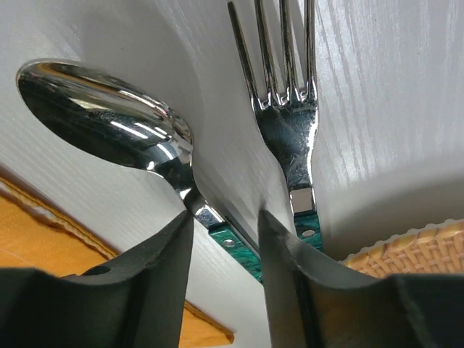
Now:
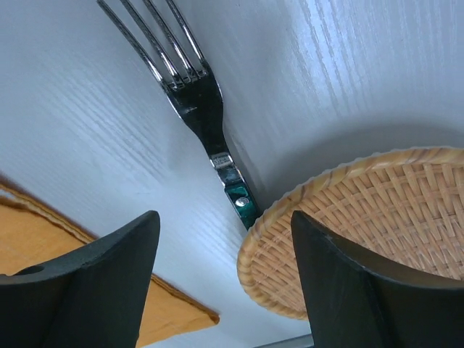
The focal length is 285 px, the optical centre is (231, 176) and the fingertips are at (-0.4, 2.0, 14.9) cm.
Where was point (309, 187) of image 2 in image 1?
[392, 246]
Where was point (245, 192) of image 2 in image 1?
[317, 225]
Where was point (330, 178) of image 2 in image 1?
[417, 239]
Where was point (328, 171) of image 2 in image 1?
[414, 231]
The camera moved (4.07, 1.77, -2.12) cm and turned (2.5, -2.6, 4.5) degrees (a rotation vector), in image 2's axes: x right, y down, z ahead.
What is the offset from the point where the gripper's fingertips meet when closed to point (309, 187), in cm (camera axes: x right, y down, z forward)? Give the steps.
Match in image 1: (392, 246)
Lens distortion: small
Without the rotation = (392, 246) rotated by (-2.5, 2.6, -4.5) degrees = (417, 248)
Shift in x = 417 - 309 = 108 px
Pixels from centre = 417 - 231 = 186 px
Depth = (focal length * move right - pixels from centre * move ahead) / shift = (285 * 4.07 - 186 * (-2.12)) / 108 = (1159.95 - (-394.32)) / 108 = 1554.27 / 108 = 14.4 cm
Right of the camera = (x - centre x) * depth / focal length = (309 - 231) * 14.4 / 285 = 3.9 cm
Down from the camera = (y - centre y) * depth / focal length = (187 - 176) * 14.4 / 285 = 0.6 cm
Offset = (right, down, depth) - fingertips = (3.9, 0.6, 14.4) - (-0.4, 2.0, 14.9) = (4.3, -1.4, -0.5) cm
Between the fingers? maybe
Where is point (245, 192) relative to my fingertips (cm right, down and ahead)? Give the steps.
Match in image 1: (317, 225)
Lens distortion: small
Without the rotation = (317, 225) rotated by (-2.5, 2.6, -4.5) degrees = (336, 231)
Shift in x = 336 - 245 = 91 px
Pixels from centre = 336 - 231 = 105 px
Depth = (focal length * move right - pixels from centre * move ahead) / shift = (285 * 4.07 - 105 * (-2.12)) / 91 = (1159.95 - (-222.6)) / 91 = 1382.55 / 91 = 15.2 cm
Right of the camera = (x - centre x) * depth / focal length = (245 - 231) * 15.2 / 285 = 0.7 cm
Down from the camera = (y - centre y) * depth / focal length = (192 - 176) * 15.2 / 285 = 0.9 cm
Offset = (right, down, depth) - fingertips = (0.7, 0.9, 15.2) - (-0.4, 2.0, 14.9) = (1.1, -1.1, 0.3) cm
Between the fingers? maybe
